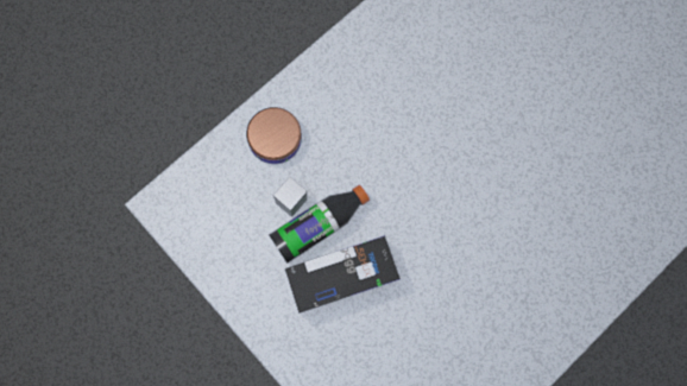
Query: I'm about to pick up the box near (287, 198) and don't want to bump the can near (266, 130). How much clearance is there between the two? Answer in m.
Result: 0.038 metres
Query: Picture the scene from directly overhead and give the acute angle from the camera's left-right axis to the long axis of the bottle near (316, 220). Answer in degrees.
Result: 34°
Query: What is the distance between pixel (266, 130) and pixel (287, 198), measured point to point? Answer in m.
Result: 0.125 metres
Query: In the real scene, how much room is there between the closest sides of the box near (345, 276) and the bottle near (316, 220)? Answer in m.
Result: 0.007 metres
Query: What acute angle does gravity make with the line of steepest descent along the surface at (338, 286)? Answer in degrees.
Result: 90°
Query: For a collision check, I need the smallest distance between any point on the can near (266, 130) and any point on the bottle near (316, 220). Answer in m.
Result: 0.083 metres
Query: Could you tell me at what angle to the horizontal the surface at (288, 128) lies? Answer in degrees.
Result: 0°
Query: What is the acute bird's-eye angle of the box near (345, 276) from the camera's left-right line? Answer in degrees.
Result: 19°
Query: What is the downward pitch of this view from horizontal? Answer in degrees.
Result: 79°
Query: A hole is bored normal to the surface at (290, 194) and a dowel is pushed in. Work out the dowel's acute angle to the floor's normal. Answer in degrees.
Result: 0°
